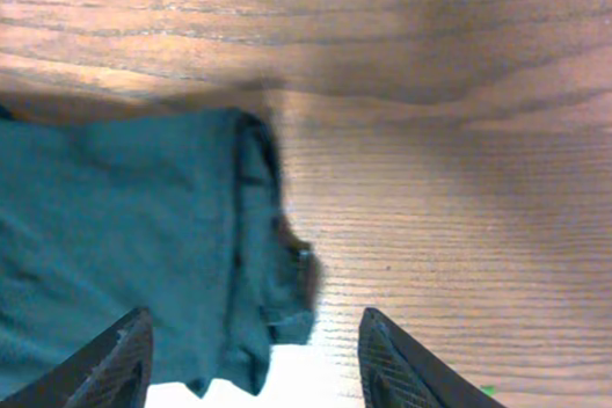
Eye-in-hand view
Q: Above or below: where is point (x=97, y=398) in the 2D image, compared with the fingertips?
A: below
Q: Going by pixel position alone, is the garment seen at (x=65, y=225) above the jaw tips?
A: yes
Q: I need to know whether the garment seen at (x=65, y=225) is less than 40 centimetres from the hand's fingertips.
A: yes
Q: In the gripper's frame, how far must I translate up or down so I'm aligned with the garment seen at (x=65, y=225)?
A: 3.3 centimetres down
